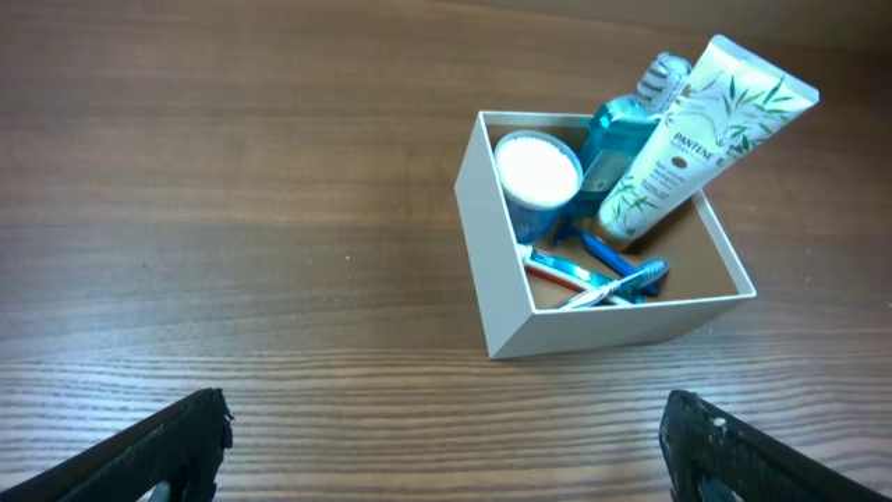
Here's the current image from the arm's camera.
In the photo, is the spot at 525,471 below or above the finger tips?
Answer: Below.
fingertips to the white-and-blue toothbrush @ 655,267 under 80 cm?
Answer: Yes.
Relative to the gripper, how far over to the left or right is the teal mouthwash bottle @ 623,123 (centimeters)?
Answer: 14.5 cm to the right.
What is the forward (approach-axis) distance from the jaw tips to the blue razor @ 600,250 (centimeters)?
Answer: Roughly 32.6 cm.
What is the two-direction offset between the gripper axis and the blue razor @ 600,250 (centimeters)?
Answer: 15.0 cm to the right and 12.0 cm down.
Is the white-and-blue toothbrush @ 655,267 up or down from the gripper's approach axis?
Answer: Down.
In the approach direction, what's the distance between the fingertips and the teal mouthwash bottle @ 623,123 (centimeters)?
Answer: Roughly 30.7 cm.
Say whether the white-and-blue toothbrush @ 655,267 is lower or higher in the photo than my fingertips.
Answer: Higher.
